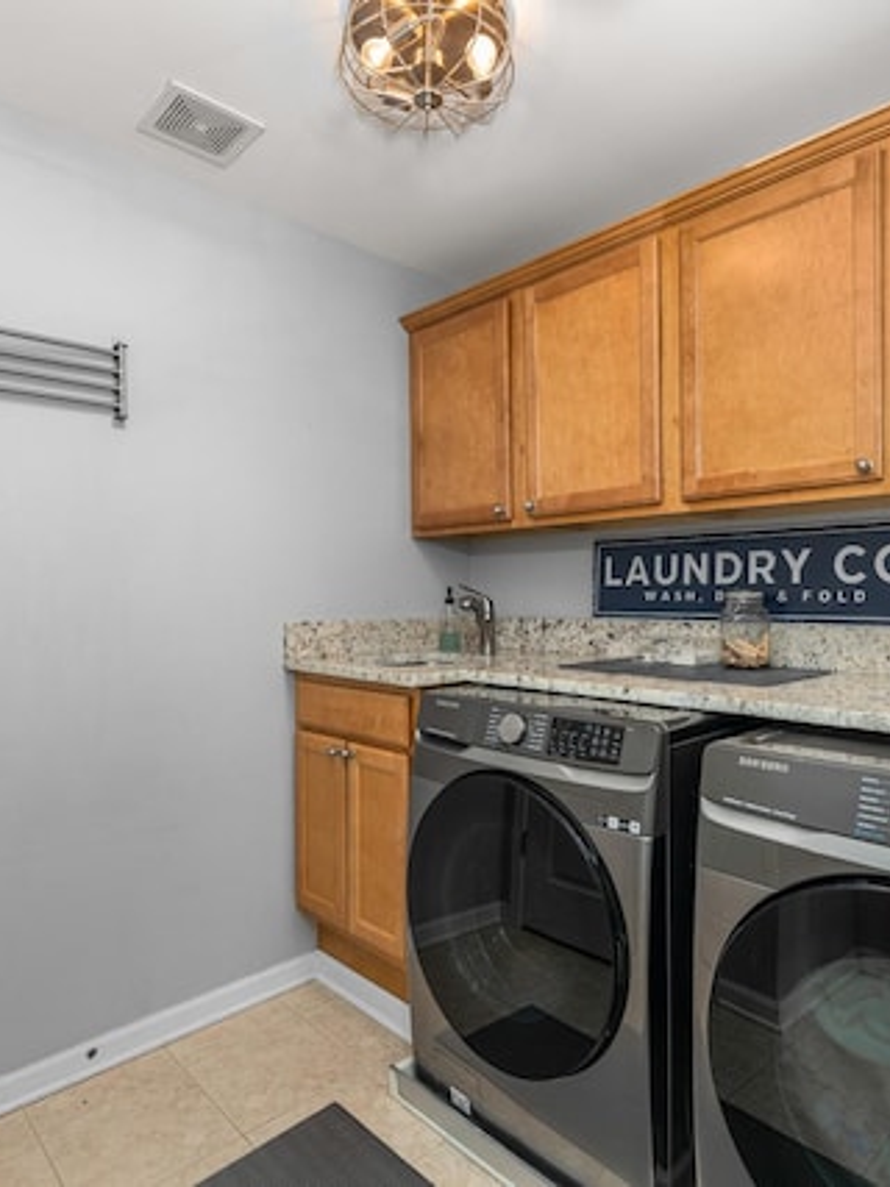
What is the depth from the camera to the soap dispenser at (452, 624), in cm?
273.6
